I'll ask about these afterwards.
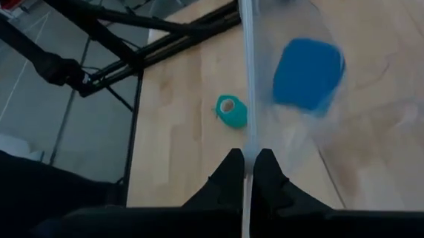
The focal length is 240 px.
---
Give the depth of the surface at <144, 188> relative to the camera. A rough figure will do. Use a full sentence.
Relative to the camera, the surface at <144, 188> sits at a depth of 526 mm.
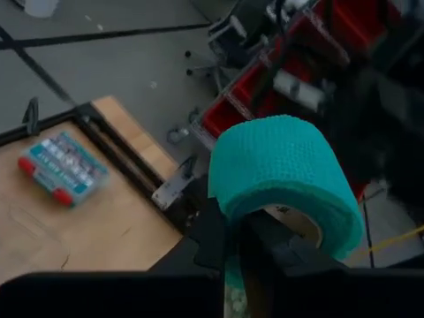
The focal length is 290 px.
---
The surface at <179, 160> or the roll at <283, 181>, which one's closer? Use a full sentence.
Comparing the roll at <283, 181> and the surface at <179, 160>, the smaller distance from the camera belongs to the roll at <283, 181>.
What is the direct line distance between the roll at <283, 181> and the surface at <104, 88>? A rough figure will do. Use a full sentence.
The segment joining the roll at <283, 181> and the surface at <104, 88> has a length of 2166 mm.
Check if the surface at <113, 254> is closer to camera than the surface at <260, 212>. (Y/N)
N
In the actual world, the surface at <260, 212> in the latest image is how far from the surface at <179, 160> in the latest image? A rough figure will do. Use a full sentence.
The real-world distance between the surface at <260, 212> in the latest image and the surface at <179, 160> in the latest image is approximately 2009 mm.
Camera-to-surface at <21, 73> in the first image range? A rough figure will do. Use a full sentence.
The distance from the camera to the surface at <21, 73> in the first image is 3528 mm.
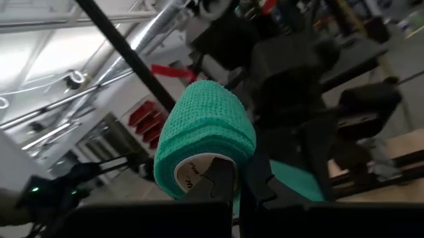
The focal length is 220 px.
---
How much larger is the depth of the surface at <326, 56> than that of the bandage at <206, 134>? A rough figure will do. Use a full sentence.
The front-to-back separation from the bandage at <206, 134> back to the surface at <326, 56> is 90 mm.
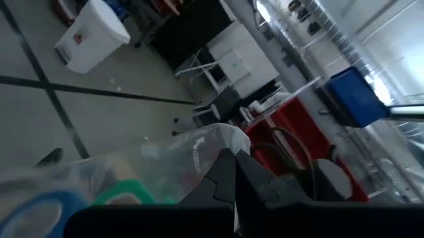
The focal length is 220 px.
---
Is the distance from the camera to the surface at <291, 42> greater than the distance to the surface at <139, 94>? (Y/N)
Y
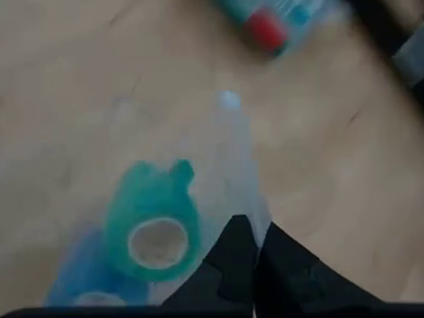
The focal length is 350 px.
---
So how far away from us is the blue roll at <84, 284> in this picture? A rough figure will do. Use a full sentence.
The blue roll at <84, 284> lies at roughly 244 mm from the camera.
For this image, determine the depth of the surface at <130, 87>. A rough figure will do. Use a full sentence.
The distance from the camera to the surface at <130, 87> is 305 mm.
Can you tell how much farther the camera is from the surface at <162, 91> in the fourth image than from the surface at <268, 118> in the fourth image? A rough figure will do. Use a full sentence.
The distance from the camera to the surface at <162, 91> in the fourth image minus the distance to the surface at <268, 118> in the fourth image comes out to 2012 mm.
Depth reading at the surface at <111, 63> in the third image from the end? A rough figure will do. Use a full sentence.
From the lens, the surface at <111, 63> in the third image from the end is about 4711 mm away.
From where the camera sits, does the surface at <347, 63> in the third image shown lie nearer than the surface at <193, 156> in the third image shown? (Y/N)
N
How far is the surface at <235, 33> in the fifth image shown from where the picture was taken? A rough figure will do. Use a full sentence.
The camera's distance to the surface at <235, 33> in the fifth image shown comes out to 373 mm.
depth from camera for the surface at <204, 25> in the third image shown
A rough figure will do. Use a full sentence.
From where the picture was taken, the surface at <204, 25> in the third image shown is about 222 mm away.
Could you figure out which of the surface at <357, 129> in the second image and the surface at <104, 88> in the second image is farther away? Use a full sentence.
Comparing the surface at <357, 129> in the second image with the surface at <104, 88> in the second image, the object at greater depth is the surface at <104, 88> in the second image.
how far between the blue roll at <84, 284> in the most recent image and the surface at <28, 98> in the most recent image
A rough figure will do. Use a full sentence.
The Euclidean distance from the blue roll at <84, 284> in the most recent image to the surface at <28, 98> in the most recent image measures 143 mm.
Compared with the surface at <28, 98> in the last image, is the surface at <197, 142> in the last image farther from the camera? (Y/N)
Y
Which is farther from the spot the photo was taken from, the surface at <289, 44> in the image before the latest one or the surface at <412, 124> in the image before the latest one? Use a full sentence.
Of the two, the surface at <289, 44> in the image before the latest one and the surface at <412, 124> in the image before the latest one, the farther is the surface at <289, 44> in the image before the latest one.
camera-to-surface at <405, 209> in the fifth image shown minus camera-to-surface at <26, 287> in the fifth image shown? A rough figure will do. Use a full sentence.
The range offset of the surface at <405, 209> in the fifth image shown beyond the surface at <26, 287> in the fifth image shown is 188 mm.
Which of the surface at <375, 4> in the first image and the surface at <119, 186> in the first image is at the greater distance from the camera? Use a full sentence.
Between the surface at <375, 4> in the first image and the surface at <119, 186> in the first image, the object deeper in the scene is the surface at <119, 186> in the first image.
